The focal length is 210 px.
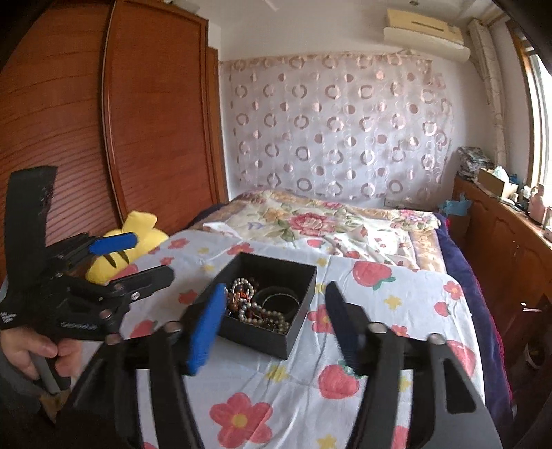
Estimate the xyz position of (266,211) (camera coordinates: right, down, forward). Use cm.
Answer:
(-5.2, -12.7, 126.8)

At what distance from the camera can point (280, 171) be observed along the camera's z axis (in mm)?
2165

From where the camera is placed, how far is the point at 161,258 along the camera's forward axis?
43.2cm

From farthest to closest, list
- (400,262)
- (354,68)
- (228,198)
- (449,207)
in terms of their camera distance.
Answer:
(228,198)
(354,68)
(449,207)
(400,262)

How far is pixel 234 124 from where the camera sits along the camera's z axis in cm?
208.3

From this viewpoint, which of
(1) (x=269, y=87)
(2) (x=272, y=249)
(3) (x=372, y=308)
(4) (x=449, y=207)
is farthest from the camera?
(1) (x=269, y=87)

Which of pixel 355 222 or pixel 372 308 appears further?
pixel 355 222

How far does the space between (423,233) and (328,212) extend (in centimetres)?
59.6

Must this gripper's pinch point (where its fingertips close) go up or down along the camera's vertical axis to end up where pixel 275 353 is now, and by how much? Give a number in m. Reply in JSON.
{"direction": "down", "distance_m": 0.104}

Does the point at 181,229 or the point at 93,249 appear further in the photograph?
the point at 181,229

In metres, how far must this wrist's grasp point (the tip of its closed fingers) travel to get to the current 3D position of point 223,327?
0.150

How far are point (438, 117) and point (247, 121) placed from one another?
1943mm

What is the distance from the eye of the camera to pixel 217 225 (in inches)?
40.59

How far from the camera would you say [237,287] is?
12.19 inches

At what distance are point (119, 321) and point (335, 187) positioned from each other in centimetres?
212.5

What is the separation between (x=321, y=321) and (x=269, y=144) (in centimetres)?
207.6

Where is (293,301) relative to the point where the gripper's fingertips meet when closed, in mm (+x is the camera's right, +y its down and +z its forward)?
(26, 63, 170)

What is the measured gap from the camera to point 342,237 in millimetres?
982

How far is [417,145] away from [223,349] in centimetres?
210.6

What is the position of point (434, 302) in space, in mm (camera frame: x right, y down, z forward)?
(264, 115, 266)

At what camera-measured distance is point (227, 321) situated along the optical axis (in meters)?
0.224

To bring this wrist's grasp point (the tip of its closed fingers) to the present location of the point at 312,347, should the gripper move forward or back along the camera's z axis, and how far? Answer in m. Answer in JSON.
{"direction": "forward", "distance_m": 0.107}

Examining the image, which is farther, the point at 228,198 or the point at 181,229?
the point at 228,198

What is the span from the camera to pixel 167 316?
284 mm

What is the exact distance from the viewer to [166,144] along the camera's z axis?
0.943 m

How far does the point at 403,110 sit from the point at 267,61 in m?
1.410

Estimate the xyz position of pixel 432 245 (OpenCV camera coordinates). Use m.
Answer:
(0.792, 0.065, 0.855)
